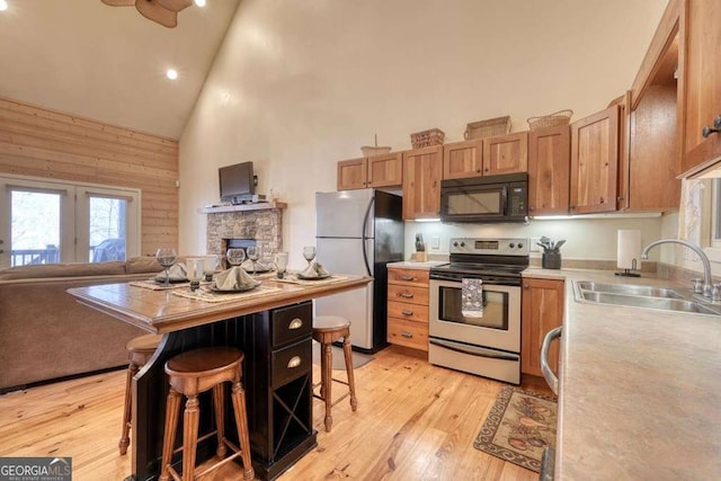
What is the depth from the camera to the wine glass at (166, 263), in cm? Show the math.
Opposite edges: (173, 248), (165, 285)
Actual size across the line of sight ≈ 20.7 cm
Apparent size = sqrt((173 - 165)^2 + (285 - 248)^2) = 38 px
Focal length ≈ 320 px
Depth = focal length * actual size / apparent size = 320 * 20.7 / 38 = 174.3 cm
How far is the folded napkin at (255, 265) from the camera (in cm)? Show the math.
Opposite edges: (240, 265), (270, 269)
Actual size across the line of sight ≈ 20.9 cm
Apparent size = sqrt((270 - 240)^2 + (269 - 265)^2) = 30 px
Depth = focal length * actual size / apparent size = 320 * 20.9 / 30 = 222.9 cm
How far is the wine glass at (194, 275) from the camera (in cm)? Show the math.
Opposite edges: (192, 256), (195, 290)
Actual size across the line of sight ≈ 17.4 cm
Apparent size = sqrt((195 - 192)^2 + (290 - 256)^2) = 34 px
Depth = focal length * actual size / apparent size = 320 * 17.4 / 34 = 163.8 cm
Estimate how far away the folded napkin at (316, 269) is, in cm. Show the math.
Opposite edges: (297, 273), (329, 273)
Actual size across the line of sight ≈ 20.2 cm
Apparent size = 329 - 297 = 32 px
Depth = focal length * actual size / apparent size = 320 * 20.2 / 32 = 202.0 cm
